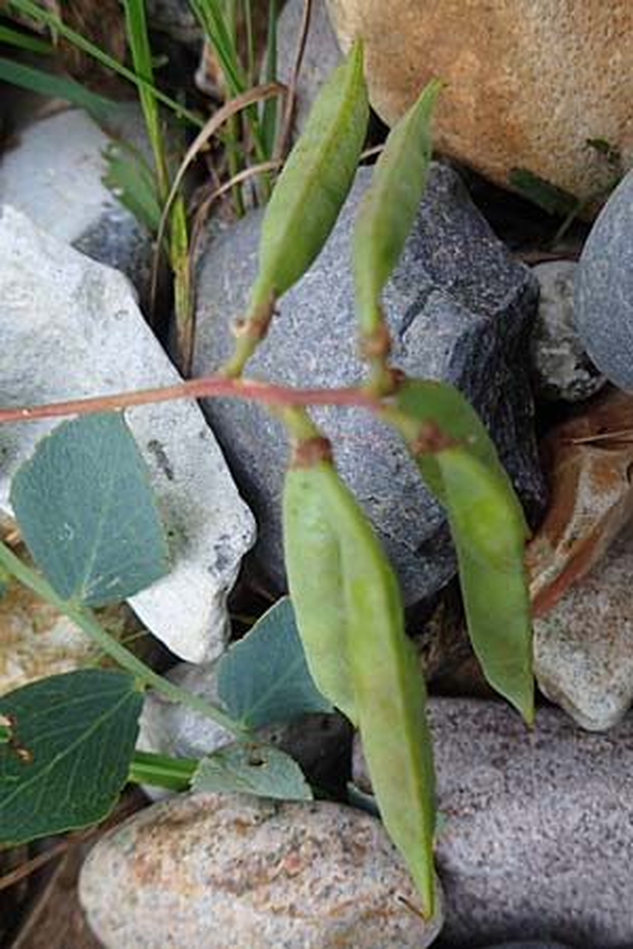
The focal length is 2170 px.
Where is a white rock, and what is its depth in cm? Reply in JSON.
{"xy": [560, 338], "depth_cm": 29.3}
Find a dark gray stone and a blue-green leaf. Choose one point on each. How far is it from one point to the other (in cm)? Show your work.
Dark gray stone: pixel (431, 338), depth ~ 26.8 cm
Blue-green leaf: pixel (89, 511), depth ~ 27.1 cm
Gap across the image ~ 4.8 cm
Depth gap = 27.1 - 26.8 = 0.3 cm
Distance = sqrt(gap across the image**2 + depth gap**2) = sqrt(4.8**2 + 0.3**2) = 4.8 cm
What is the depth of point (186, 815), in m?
0.289
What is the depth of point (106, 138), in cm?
32.1
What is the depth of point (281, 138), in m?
0.300
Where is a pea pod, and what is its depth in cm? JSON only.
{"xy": [374, 669], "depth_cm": 21.5}
